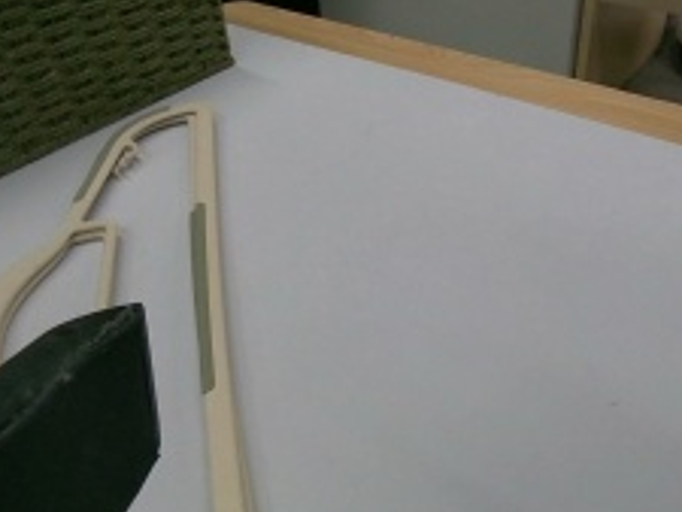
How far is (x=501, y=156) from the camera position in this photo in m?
0.42

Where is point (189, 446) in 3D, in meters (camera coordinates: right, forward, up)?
(-0.062, 0.275, -0.079)

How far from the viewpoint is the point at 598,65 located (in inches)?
60.95

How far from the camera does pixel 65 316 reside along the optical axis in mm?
348

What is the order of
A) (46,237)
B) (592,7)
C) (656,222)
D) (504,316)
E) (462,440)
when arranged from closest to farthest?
(462,440), (504,316), (656,222), (46,237), (592,7)

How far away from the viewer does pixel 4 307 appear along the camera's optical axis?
35.0 centimetres

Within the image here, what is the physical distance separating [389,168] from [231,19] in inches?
14.17

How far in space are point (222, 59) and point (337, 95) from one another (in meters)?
0.11

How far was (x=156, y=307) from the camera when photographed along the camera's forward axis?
0.34 m

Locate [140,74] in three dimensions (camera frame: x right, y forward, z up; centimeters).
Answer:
(-14.7, 51.3, 13.5)

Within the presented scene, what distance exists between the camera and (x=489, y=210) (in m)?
0.38

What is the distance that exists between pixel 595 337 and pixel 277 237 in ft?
0.60

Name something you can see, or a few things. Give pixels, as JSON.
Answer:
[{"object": "cream hanger", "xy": [207, 362]}]

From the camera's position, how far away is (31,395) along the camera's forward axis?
0.07m

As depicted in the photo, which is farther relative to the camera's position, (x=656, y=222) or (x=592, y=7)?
(x=592, y=7)

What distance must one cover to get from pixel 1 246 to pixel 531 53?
1.40m

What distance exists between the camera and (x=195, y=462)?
0.27 m

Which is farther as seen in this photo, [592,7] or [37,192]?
[592,7]
